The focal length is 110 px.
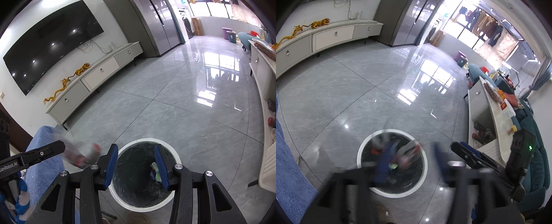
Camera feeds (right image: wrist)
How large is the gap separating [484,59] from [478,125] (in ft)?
10.84

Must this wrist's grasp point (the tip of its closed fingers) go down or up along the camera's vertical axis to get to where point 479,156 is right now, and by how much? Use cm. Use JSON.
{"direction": "down", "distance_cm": 5.0}

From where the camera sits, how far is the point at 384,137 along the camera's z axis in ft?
1.28

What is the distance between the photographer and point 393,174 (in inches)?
18.60

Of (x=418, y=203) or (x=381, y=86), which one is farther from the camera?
(x=381, y=86)

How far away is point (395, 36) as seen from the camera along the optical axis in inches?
53.09

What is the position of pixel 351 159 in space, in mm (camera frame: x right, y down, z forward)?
(-338, 238, 479)

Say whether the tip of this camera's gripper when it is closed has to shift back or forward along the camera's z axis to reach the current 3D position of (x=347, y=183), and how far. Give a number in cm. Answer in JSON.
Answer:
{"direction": "back", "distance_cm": 7.5}

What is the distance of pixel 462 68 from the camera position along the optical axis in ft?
8.84

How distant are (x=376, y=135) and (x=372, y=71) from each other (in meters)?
0.85

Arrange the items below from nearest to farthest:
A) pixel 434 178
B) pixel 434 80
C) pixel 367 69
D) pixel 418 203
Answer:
pixel 418 203
pixel 434 178
pixel 367 69
pixel 434 80

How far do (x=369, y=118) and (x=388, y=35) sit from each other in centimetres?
154.7

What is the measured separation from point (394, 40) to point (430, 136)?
5.247ft

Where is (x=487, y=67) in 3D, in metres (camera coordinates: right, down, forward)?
(2.683, -1.728, 2.752)

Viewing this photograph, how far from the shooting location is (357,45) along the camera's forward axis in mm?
1182

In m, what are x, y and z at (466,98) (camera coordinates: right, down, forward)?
(0.849, -0.280, 1.495)

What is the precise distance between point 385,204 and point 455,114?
1066mm

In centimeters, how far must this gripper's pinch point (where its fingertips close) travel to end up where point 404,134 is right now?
28.1

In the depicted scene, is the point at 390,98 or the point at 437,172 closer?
the point at 437,172

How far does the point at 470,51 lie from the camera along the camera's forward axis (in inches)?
107.45

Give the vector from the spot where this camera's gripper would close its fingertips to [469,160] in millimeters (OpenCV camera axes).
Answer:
(92, 37, 11)

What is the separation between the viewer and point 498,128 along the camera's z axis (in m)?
0.50

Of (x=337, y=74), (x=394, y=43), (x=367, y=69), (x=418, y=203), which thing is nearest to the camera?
(x=418, y=203)

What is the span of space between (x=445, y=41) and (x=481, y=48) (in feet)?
4.30

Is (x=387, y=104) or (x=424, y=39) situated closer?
(x=387, y=104)

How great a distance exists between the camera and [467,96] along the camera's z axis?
5.070 ft

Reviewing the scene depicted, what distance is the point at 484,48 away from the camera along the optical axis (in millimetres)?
2436
